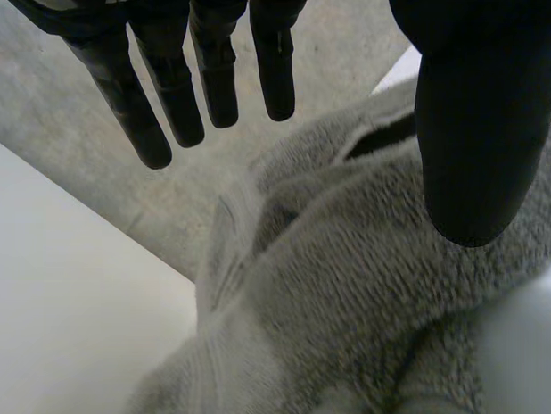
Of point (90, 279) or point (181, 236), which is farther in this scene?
point (181, 236)

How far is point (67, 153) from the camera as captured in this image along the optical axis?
1.416 feet

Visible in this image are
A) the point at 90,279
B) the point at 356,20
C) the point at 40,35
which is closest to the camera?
the point at 90,279

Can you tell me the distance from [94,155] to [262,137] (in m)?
0.216

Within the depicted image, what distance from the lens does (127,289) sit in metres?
0.337

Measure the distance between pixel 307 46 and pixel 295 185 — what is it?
35.9cm

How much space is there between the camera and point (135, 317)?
0.313 metres

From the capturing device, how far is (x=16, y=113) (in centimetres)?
41.5

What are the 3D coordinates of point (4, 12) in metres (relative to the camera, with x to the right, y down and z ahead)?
(-0.310, -0.222, 0.401)

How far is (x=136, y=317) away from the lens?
0.314 meters

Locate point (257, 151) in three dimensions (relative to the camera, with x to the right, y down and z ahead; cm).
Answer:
(-2.5, -7.6, 48.0)

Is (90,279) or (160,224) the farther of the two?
(160,224)

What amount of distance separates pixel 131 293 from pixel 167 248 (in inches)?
5.49

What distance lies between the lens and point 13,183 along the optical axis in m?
0.372

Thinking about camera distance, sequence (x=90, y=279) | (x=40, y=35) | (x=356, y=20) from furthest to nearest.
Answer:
(x=356, y=20), (x=40, y=35), (x=90, y=279)

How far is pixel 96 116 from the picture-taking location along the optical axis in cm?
43.4

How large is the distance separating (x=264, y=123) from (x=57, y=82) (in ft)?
0.843

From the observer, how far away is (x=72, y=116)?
0.428 meters

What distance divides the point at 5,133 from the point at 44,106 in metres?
0.054

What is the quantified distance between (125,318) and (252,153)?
0.264m

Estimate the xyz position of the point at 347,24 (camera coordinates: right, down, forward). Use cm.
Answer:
(10.0, -25.3, 48.6)

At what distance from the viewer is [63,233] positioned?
0.349 metres

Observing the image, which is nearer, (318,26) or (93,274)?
(93,274)
